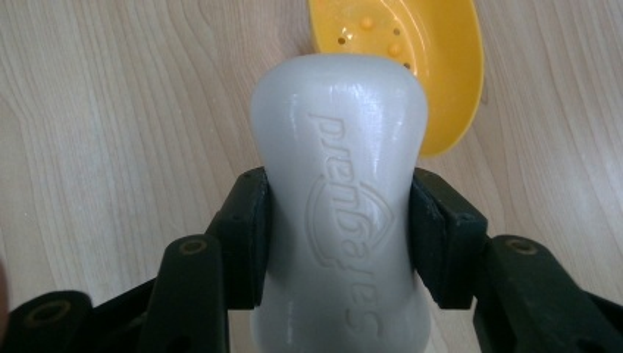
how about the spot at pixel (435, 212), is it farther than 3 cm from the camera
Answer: yep
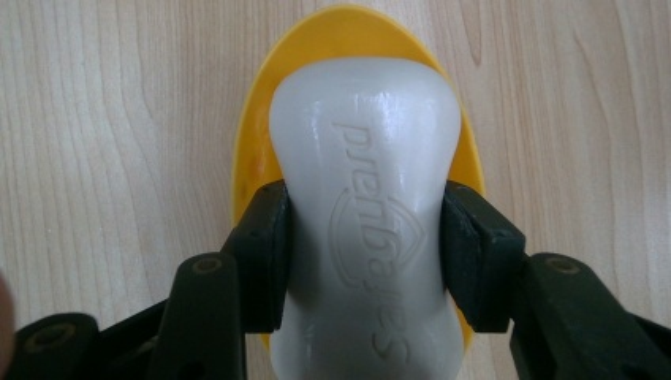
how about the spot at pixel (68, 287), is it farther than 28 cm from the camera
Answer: nope
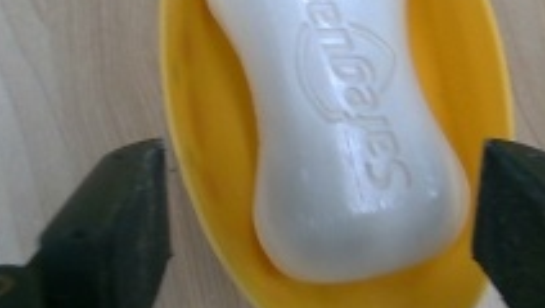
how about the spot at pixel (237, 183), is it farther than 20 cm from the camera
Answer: nope
